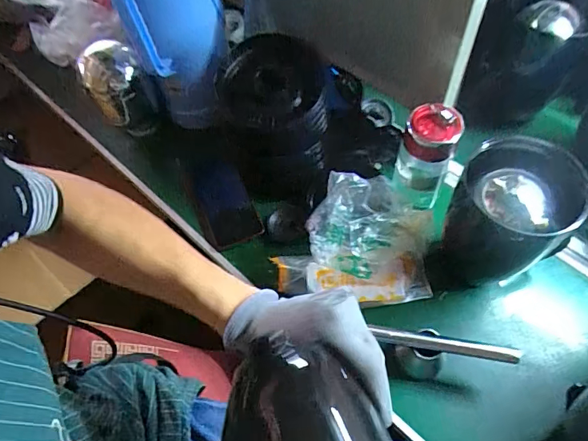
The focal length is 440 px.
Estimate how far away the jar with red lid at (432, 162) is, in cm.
57.7
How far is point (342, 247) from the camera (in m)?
0.507
